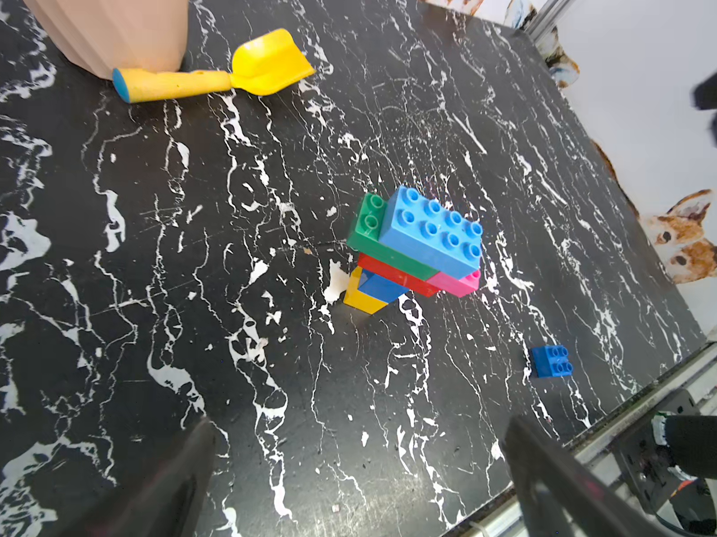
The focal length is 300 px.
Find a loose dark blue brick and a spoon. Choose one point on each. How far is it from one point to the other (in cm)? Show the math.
Loose dark blue brick: at (550, 360), depth ≈ 34.0 cm
Spoon: at (267, 65), depth ≈ 35.0 cm
Gap in the image plane ≈ 45.3 cm
Depth gap = 35.0 − 34.0 = 1.0 cm
Total distance = √(gap in the image plane² + depth gap²) = √(45.3² + 1.0²) = 45.3 cm
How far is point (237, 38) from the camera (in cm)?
36.3
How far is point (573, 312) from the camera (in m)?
0.415
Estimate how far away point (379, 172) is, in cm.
37.0
